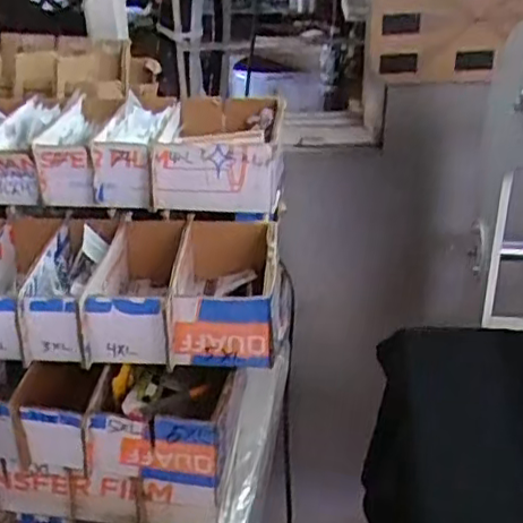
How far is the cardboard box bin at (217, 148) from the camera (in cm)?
78.8
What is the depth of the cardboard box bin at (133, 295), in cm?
68.5
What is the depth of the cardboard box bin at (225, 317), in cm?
67.5
